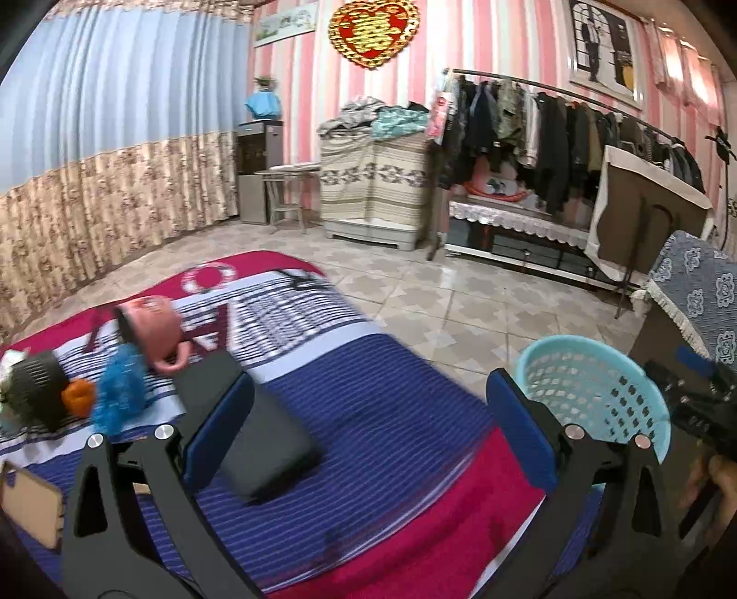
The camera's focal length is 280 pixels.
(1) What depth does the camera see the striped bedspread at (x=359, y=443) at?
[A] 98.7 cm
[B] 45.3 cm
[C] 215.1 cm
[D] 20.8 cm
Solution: [D]
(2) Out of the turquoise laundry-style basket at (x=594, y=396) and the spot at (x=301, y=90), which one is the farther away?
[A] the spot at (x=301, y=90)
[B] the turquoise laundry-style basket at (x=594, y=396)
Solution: [A]
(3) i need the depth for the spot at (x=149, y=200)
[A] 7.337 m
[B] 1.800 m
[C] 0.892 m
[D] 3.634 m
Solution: [B]
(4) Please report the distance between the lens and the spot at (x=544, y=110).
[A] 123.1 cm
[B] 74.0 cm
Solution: [A]
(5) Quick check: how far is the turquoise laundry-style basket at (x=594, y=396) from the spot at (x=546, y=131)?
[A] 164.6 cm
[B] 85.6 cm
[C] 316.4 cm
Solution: [A]
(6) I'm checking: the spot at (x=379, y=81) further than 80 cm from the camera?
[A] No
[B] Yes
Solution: [B]
